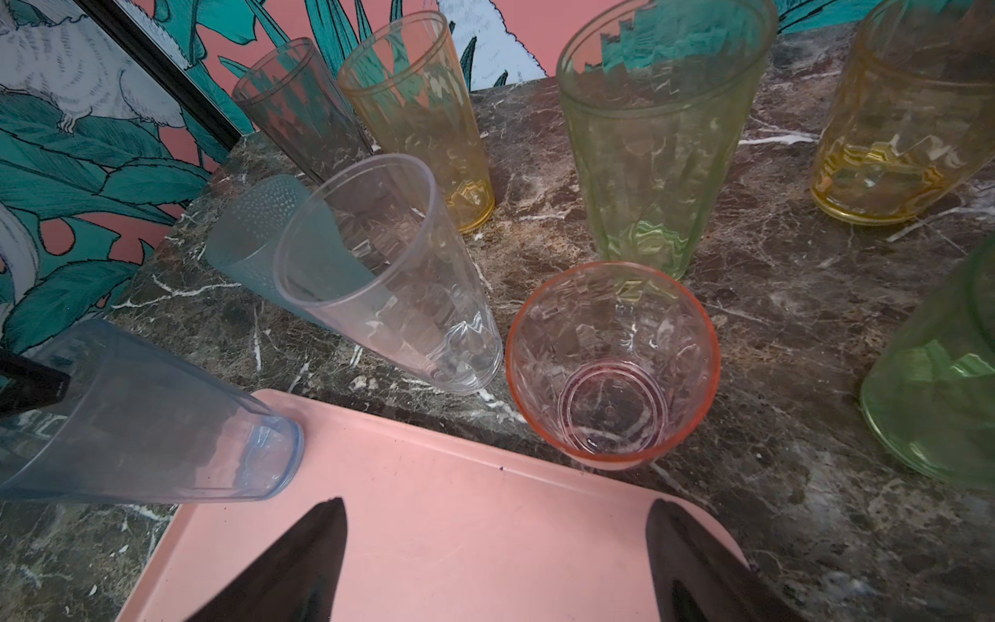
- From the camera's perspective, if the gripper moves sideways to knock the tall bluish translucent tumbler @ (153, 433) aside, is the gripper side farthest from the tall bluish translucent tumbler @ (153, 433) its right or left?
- right
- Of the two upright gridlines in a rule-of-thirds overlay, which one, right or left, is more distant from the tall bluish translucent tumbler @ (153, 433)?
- right
